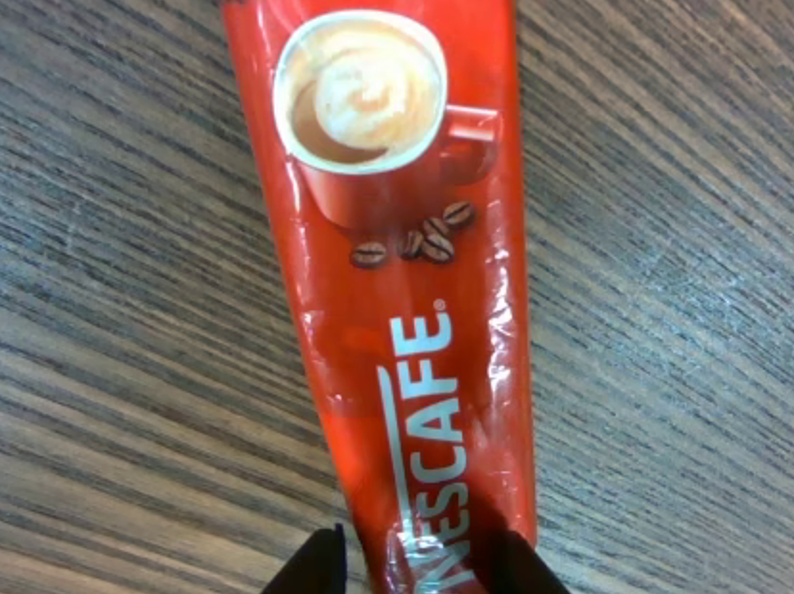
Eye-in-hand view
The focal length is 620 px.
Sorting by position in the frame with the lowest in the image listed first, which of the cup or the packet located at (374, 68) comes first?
The cup.
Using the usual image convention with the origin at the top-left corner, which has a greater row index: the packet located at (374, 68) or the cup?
The cup.
